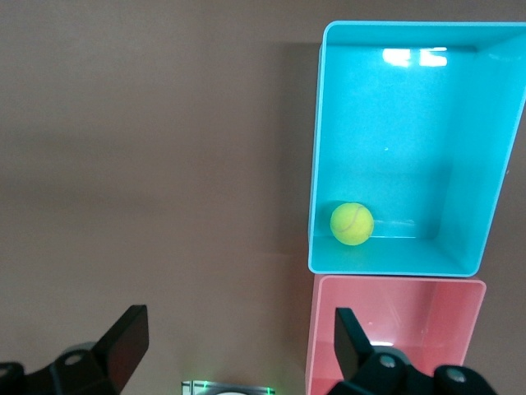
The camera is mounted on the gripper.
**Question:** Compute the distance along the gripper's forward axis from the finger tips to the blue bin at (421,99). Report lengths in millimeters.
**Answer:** Roughly 321 mm ahead of the tips.

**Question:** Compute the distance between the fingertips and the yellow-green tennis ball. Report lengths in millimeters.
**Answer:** Looks like 343 mm.

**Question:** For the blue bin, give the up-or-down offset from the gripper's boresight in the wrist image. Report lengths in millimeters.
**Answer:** Looks like 170 mm up.

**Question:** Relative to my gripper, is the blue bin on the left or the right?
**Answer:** Right, as far as I can tell.

